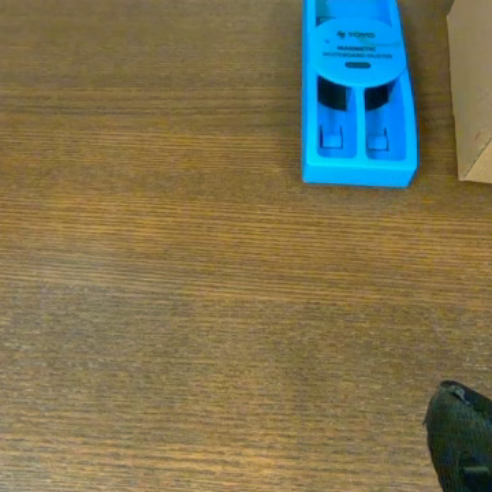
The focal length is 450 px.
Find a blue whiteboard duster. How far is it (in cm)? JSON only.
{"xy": [358, 103], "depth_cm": 22.2}
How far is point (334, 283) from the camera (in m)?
0.202
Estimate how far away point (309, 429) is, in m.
0.174
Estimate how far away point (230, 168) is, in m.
0.236
